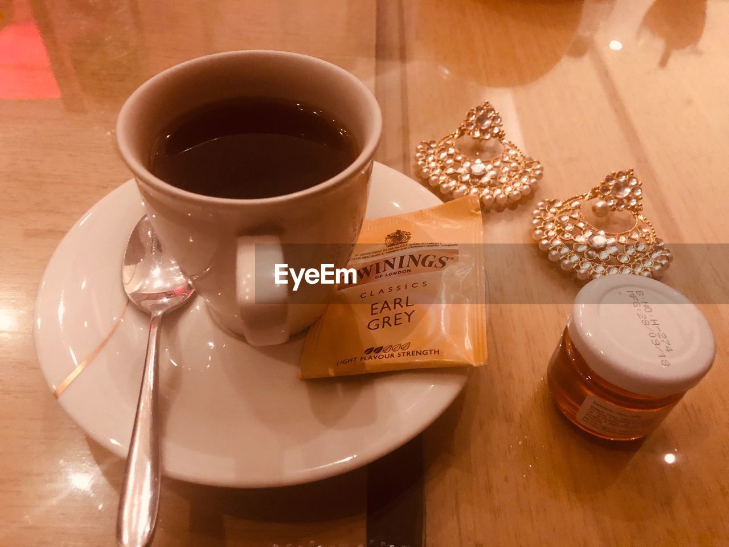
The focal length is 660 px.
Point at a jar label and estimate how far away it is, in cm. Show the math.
Pixel: (618, 419)
Edges: (577, 414), (659, 421)
Apparent size = √((659 − 577)² + (421 − 414)²) = 82 px
True size ≈ 2.7 cm
Depth = focal length × true size ÷ apparent size = 660 × 2.7 ÷ 82 = 21.7 cm
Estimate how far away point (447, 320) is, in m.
0.233
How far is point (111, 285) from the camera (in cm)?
24.6
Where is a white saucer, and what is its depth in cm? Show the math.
Pixel: (220, 370)
Edges: (36, 312), (421, 429)
Apparent size = √((421 − 36)² + (429 − 312)²) = 402 px
True size ≈ 13.2 cm
Depth = focal length × true size ÷ apparent size = 660 × 13.2 ÷ 402 = 21.7 cm
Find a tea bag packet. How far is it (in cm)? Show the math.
Pixel: (406, 297)
Edges: (302, 376), (481, 224)
Apparent size = √((481 − 302)² + (376 − 224)²) = 235 px
True size ≈ 8.6 cm
Depth = focal length × true size ÷ apparent size = 660 × 8.6 ÷ 235 = 24.2 cm
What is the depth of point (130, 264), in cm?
25.1
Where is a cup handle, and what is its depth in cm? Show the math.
Pixel: (260, 291)
Edges: (254, 236), (267, 345)
Apparent size = √((267 − 254)² + (345 − 236)²) = 110 px
True size ≈ 3.2 cm
Depth = focal length × true size ÷ apparent size = 660 × 3.2 ÷ 110 = 19.2 cm
